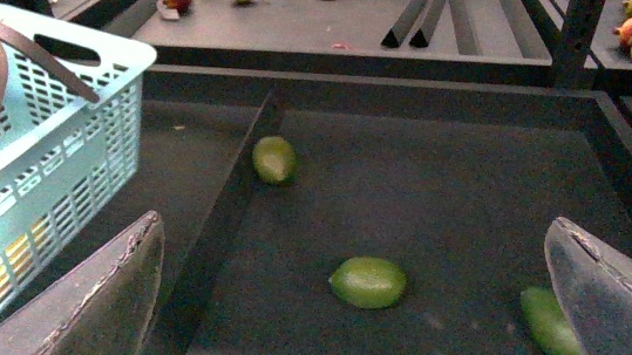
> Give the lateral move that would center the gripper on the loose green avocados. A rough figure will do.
Estimate: 2 inches to the right.
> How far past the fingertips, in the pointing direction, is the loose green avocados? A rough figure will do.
Close to 11 inches.
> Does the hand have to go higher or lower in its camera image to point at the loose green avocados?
Direction: down.
